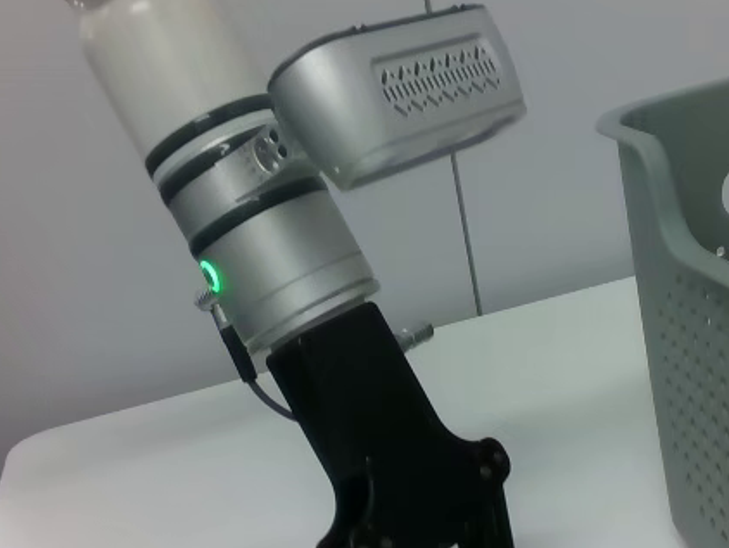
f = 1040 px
The spot at <726, 320> sits 355 mm from the camera.
Comparing the spot at <16, 339> with the spot at <337, 99>, the object at greater depth is the spot at <16, 339>.
Measured from the camera, the farther of the spot at <180, 241> and the spot at <232, 90> is the spot at <180, 241>.
Between the spot at <247, 239> and the spot at <595, 184>, the nearer to the camera turns out to be the spot at <247, 239>.
